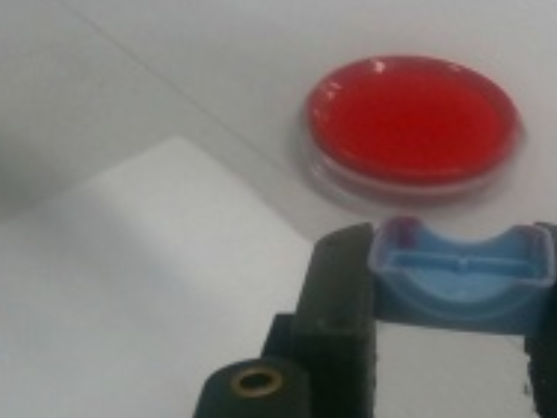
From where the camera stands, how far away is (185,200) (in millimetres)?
218

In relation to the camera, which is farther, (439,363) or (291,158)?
(291,158)

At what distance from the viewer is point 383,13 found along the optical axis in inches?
12.32

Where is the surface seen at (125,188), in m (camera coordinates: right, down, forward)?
(-0.048, -0.006, 0.223)

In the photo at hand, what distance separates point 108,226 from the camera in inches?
8.29

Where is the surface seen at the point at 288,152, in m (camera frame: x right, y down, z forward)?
(0.005, -0.020, 0.235)

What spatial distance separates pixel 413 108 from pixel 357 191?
0.140 feet

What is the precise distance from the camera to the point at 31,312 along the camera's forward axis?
0.187m

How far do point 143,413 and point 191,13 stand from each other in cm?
20.9

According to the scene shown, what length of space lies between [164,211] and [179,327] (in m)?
0.047

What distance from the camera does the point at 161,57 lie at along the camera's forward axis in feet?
0.941

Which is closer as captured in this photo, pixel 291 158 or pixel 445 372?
pixel 445 372

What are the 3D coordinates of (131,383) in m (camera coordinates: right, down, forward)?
(-0.036, 0.044, 0.167)

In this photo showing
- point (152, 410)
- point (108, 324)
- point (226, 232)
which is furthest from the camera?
point (226, 232)

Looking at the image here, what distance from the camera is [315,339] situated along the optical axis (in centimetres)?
6.4

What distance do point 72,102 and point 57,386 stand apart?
0.130 meters

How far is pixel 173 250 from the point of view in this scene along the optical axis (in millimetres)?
202

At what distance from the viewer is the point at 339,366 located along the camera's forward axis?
0.064 metres

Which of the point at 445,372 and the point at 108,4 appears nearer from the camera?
the point at 445,372

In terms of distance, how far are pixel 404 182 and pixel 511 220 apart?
0.038 metres

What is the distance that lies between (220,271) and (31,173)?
81 millimetres

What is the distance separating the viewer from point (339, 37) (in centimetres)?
29.6

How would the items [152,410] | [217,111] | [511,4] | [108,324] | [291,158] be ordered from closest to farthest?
[152,410], [108,324], [291,158], [217,111], [511,4]
